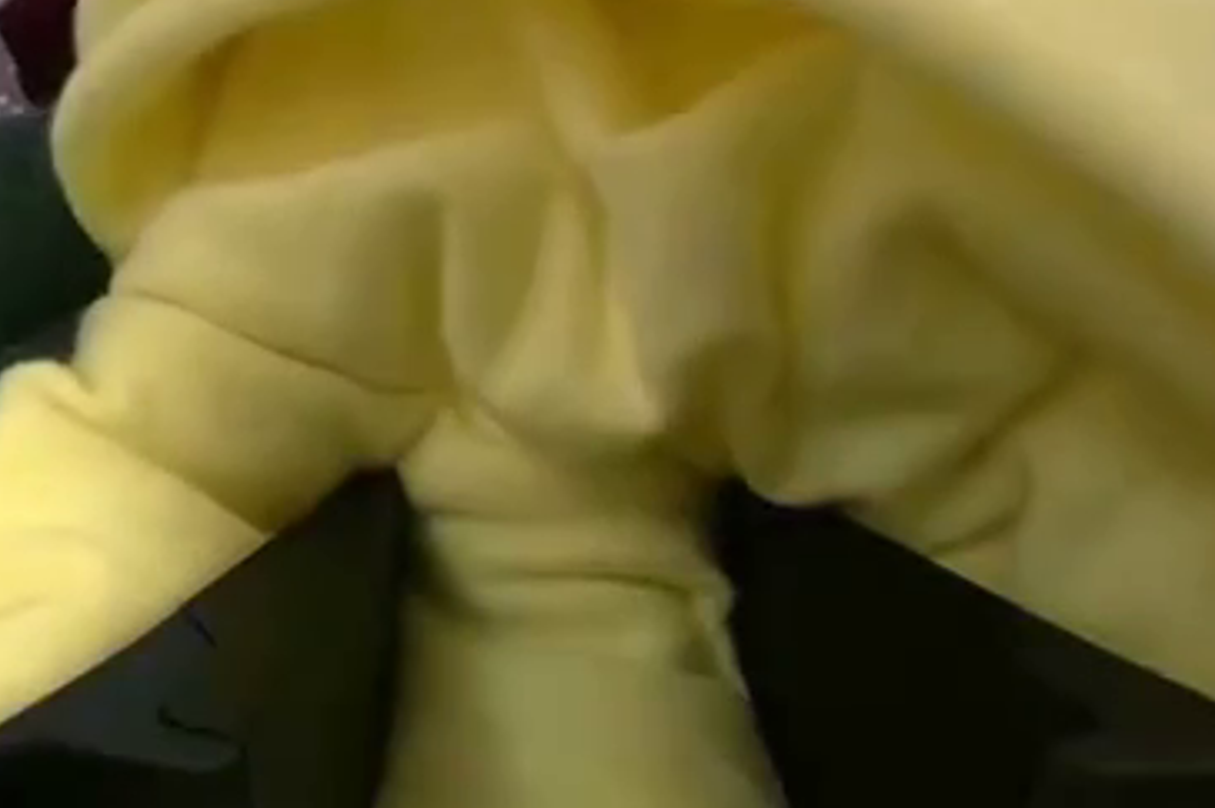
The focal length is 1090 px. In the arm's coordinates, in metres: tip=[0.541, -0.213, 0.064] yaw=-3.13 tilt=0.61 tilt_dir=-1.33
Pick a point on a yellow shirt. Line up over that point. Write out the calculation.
Yellow shirt: pixel (852, 121)
Where the gripper would land: (583, 529)
Error right in the image ≈ 0.023 m
Error up in the image ≈ 0.029 m
Image right, in the arm's axes = (cos(yaw), sin(yaw)) = (cos(-3.13), sin(-3.13)) = (-1.000, -0.012)
Image up, in the arm's axes = (-sin(yaw), cos(yaw)) = (0.012, -1.000)
Move = error right × image right + error up × image up = 0.023 × (-1.000, -0.012) + 0.029 × (0.012, -1.000) = (-0.023, -0.029) m
Target = tip + move = (0.541, -0.213) + (-0.023, -0.029) = (0.518, -0.242) m
Distance to move = √((-0.023)² + (-0.029)²) = 0.037 m
Lined up before moving (within 0.02 m)? 0.037 ≥ 0.02, so no
